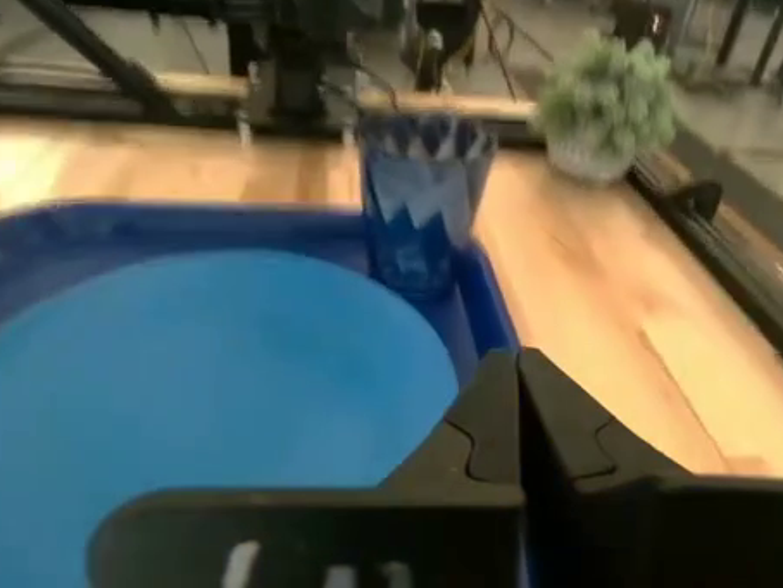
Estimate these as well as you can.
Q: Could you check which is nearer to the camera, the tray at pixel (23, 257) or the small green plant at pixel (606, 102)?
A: The tray
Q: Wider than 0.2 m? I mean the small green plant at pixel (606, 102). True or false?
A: False
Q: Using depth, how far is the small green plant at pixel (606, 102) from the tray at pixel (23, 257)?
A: 0.482 m
